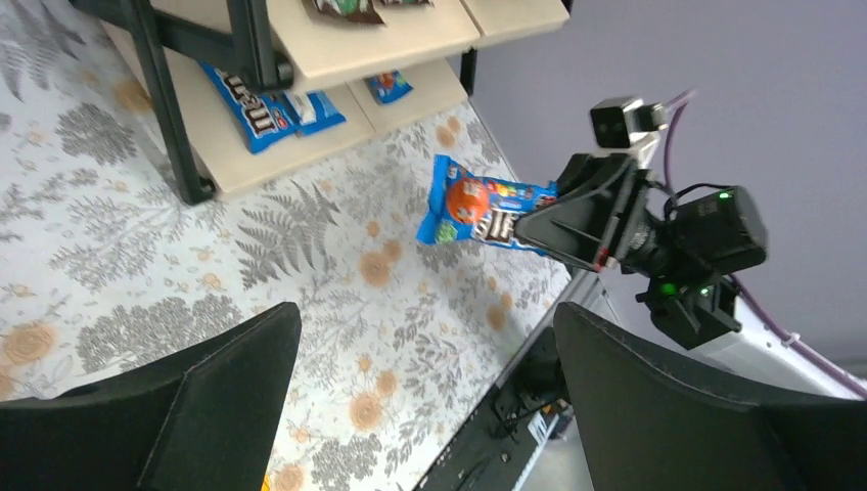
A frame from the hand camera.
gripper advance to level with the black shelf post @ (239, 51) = 19.2cm.
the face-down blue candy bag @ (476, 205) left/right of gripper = Right.
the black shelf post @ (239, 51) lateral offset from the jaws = Left by 12.2cm.
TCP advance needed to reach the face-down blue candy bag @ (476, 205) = 14.5cm.
